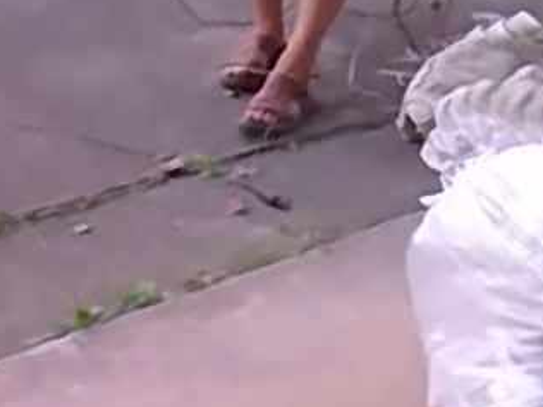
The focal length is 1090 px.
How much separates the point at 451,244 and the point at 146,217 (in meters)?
0.748

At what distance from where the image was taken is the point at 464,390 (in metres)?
1.280

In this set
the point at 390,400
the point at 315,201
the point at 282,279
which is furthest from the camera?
the point at 315,201

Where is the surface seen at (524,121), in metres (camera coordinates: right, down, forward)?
(0.457, -0.149, 1.966)

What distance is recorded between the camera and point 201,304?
165.8cm

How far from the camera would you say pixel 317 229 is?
6.282ft

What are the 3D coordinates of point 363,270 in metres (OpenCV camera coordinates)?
(0.143, 0.105, 1.697)

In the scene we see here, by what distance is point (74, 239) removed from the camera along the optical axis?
6.184 ft

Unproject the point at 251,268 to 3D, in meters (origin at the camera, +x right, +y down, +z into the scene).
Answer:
(-0.032, 0.107, 1.773)

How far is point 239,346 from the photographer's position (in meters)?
1.489

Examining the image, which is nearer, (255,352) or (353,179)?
(255,352)

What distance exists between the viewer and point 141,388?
1.406 metres

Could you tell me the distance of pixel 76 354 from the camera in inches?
58.61

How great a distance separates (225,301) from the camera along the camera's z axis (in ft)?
5.441

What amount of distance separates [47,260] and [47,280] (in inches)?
2.15

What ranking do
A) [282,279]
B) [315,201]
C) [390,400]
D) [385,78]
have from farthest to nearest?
[385,78]
[315,201]
[282,279]
[390,400]

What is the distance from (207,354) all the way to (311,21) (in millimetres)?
1231

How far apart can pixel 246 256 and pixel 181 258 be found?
4.34 inches

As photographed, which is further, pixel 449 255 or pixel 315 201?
pixel 315 201

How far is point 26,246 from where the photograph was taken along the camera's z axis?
1829mm

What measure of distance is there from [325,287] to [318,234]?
256mm

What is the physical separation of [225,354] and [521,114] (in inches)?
32.07

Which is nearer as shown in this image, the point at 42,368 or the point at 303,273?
the point at 42,368
